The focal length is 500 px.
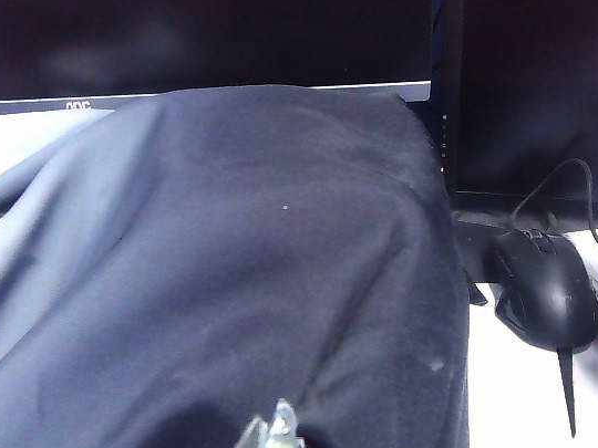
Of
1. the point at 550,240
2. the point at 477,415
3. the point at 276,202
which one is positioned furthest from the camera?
the point at 550,240

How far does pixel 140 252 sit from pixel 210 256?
0.086 feet

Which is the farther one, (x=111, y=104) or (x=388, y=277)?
(x=111, y=104)

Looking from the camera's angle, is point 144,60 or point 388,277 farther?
point 144,60

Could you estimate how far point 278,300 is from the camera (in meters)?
0.163

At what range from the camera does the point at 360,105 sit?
0.946 ft

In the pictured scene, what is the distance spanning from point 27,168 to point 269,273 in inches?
6.26

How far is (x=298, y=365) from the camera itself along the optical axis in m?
0.150

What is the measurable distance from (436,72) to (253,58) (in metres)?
0.160

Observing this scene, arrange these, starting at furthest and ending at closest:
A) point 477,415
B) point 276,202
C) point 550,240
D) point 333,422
point 550,240 → point 477,415 → point 276,202 → point 333,422

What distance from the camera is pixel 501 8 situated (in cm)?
39.3

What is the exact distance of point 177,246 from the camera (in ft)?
0.588

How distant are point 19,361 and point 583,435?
0.300m

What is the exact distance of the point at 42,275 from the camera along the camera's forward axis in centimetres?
21.0

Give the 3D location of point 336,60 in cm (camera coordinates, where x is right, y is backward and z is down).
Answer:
(3.2, -43.7, -14.2)

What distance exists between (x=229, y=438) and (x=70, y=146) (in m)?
0.166

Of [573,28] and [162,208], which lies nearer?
[162,208]

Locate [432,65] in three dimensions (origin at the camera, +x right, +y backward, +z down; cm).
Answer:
(11.5, -43.4, -13.7)

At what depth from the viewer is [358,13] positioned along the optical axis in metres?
0.419

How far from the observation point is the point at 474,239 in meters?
0.471

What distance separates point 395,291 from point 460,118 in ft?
1.103

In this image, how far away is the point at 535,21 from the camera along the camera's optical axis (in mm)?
390

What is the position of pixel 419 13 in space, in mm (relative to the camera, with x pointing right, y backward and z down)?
(99, -416, -174)
